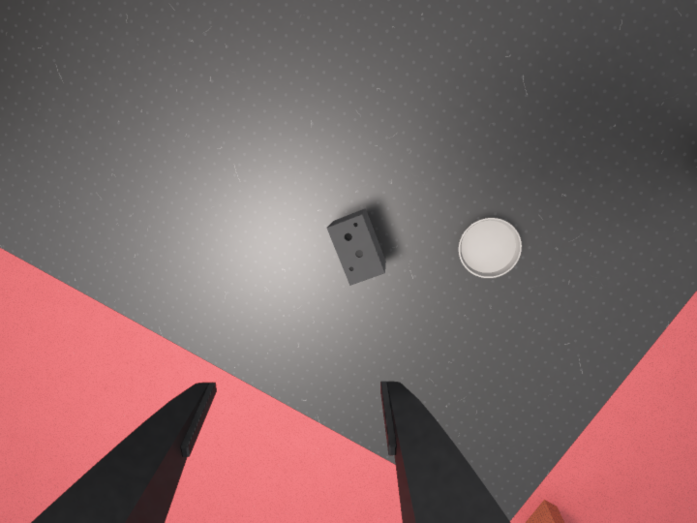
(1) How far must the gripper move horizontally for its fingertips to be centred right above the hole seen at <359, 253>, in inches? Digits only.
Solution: 0.9
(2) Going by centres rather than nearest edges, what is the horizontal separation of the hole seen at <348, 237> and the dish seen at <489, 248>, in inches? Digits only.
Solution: 6.2
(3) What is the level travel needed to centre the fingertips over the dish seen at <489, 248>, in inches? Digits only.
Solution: 5.7
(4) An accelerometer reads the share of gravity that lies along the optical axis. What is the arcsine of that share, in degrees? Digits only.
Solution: 76
